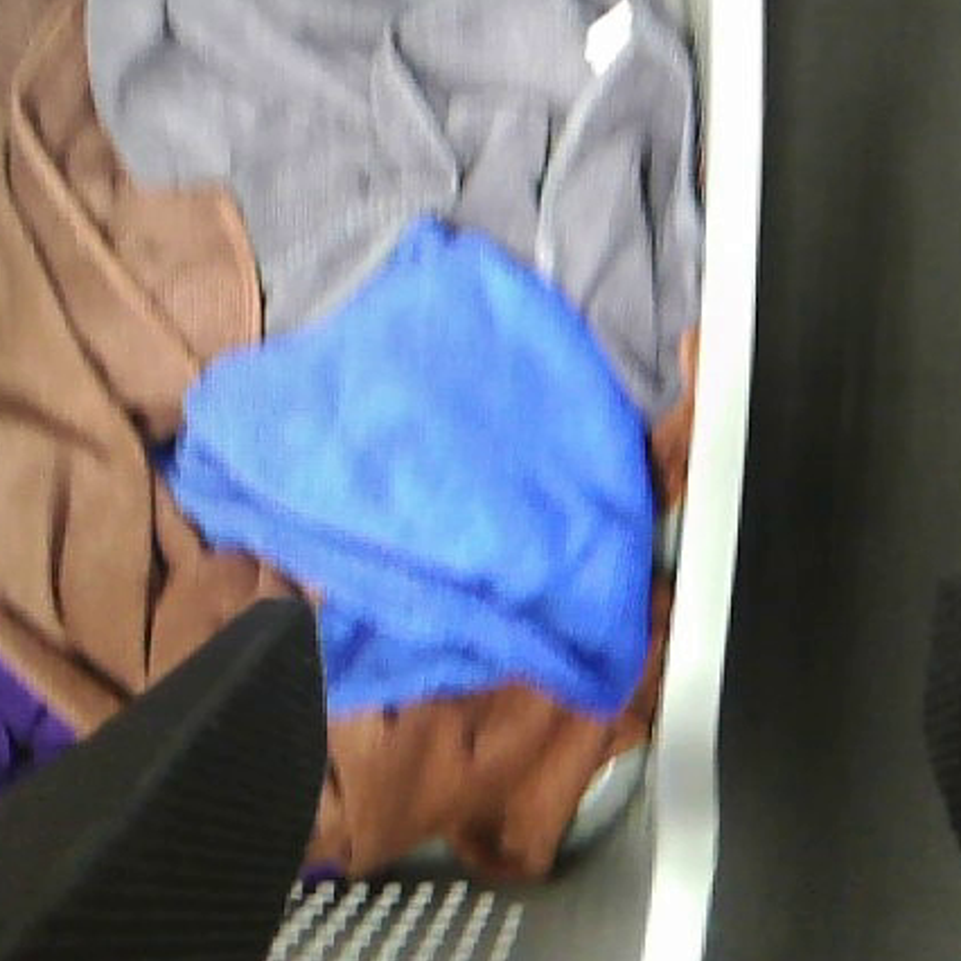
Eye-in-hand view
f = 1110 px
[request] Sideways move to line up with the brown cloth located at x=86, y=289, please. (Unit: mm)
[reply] left 157 millimeters
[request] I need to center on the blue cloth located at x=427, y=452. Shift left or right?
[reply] left
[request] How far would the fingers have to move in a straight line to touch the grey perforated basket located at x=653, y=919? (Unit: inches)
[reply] 3.7 inches
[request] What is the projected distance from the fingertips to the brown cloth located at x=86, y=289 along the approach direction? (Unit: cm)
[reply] 23.1 centimeters
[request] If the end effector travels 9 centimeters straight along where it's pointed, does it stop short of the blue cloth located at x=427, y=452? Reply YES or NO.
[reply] YES
